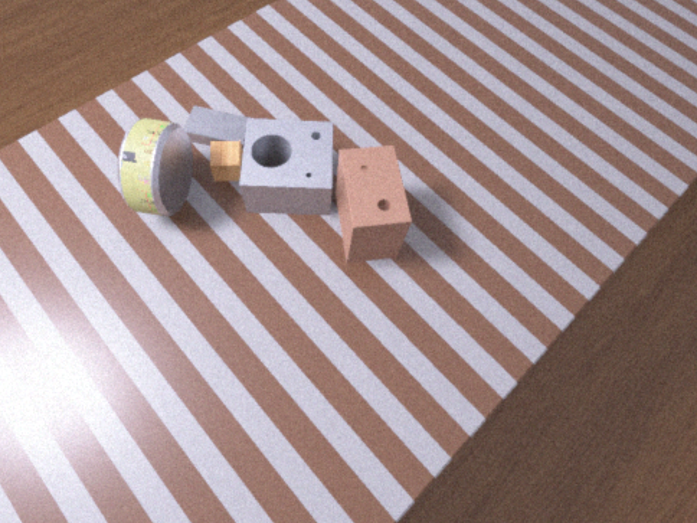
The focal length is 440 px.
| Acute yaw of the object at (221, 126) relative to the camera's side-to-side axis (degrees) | 12 |
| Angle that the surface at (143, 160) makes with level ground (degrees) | 25 |
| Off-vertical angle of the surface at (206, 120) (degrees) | 90 |
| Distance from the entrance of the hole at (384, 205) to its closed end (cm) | 1 |
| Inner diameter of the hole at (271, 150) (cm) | 4 |
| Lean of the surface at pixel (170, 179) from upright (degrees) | 0 |
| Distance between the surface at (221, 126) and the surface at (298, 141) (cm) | 10 |
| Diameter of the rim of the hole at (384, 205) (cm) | 1 |
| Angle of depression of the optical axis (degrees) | 67 |
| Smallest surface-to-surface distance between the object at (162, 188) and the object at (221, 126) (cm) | 3 |
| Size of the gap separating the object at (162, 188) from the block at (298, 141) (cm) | 5 |
